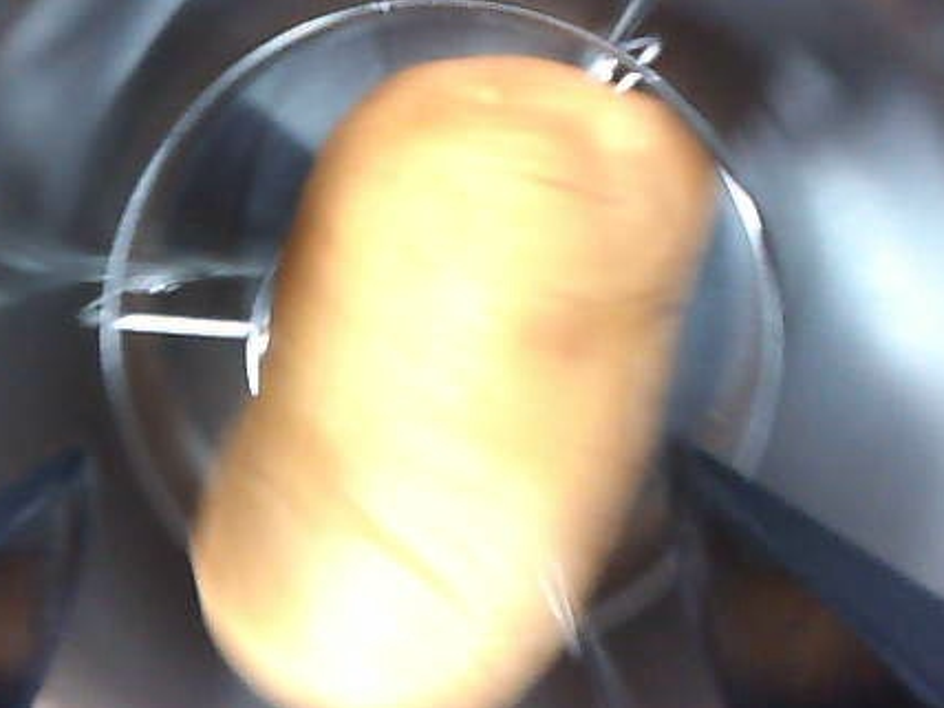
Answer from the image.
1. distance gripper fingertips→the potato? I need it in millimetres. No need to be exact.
16 millimetres.
